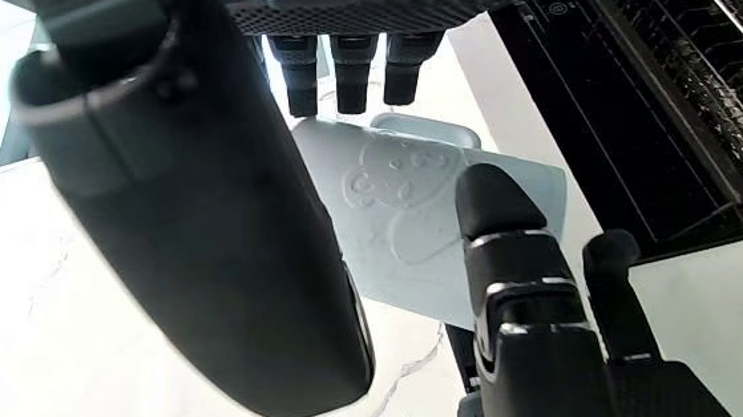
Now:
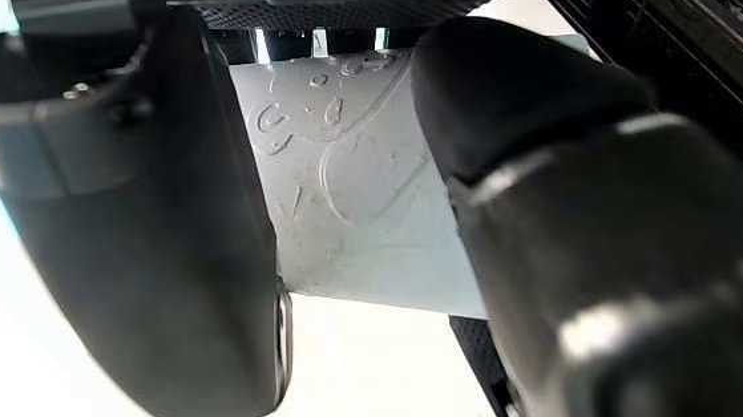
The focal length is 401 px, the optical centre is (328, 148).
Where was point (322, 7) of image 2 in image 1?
on the gripper
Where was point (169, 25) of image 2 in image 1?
on the gripper
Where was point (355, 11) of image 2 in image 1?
on the gripper
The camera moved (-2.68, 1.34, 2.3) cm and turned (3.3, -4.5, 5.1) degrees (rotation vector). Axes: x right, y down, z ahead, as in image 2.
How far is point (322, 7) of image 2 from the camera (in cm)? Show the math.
In image 1: it moves with the camera, so can't triangulate
Depth ≈ 7.0 cm
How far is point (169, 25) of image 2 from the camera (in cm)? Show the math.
In image 1: it moves with the camera, so can't triangulate
Depth ≈ 5.0 cm
